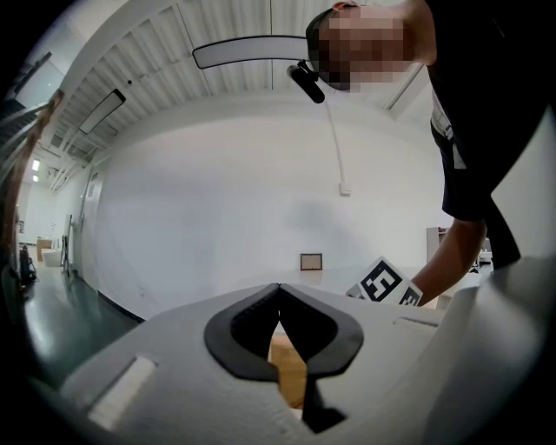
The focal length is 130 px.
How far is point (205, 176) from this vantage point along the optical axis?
1047 millimetres

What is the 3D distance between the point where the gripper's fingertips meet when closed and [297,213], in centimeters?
89.7

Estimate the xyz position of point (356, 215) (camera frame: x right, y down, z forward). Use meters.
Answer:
(0.643, -0.046, 0.996)

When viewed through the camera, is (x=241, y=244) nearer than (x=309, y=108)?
Yes

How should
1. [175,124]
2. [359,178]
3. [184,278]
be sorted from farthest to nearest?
[175,124], [359,178], [184,278]

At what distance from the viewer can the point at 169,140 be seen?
114.1cm

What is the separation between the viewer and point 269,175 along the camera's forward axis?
1.04 m

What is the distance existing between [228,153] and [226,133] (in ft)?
0.91

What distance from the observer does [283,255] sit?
3.066 feet

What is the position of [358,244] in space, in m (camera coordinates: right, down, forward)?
(0.637, 0.194, 0.954)

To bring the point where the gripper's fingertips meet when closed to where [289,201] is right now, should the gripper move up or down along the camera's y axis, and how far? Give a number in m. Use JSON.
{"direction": "up", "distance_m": 0.205}

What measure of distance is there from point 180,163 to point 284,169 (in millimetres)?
1056

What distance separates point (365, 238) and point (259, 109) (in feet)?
5.55

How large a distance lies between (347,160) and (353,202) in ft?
1.39

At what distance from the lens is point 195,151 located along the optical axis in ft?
3.60

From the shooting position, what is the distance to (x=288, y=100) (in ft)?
4.01

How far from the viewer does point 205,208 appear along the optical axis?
1.00m

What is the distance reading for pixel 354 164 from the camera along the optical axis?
107.9 centimetres

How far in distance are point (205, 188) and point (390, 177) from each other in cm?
178.9

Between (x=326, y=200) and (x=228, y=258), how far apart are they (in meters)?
0.88

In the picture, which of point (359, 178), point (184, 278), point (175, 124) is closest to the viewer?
point (184, 278)

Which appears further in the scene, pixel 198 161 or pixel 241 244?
pixel 198 161

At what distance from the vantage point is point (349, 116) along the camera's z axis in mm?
1201

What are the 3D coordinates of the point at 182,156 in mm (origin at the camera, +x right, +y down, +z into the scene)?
(-1009, -672, 1094)

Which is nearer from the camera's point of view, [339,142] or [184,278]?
[184,278]

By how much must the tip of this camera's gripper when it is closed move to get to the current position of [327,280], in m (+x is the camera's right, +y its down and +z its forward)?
(0.356, 0.395, 0.789)

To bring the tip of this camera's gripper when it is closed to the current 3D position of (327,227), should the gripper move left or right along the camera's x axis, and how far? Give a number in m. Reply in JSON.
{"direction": "right", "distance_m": 0.360}
